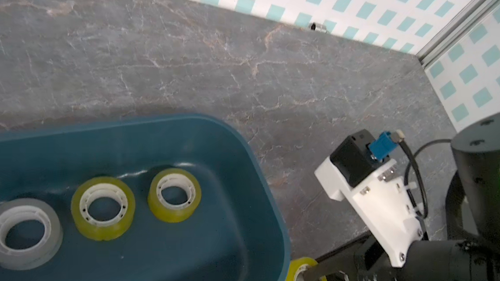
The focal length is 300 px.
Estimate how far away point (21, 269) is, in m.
0.216
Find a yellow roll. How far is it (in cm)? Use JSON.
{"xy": [102, 186], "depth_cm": 25.3}
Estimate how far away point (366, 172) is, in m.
0.216
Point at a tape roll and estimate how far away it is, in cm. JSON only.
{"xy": [20, 210], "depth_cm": 22.2}
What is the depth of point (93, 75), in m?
0.313
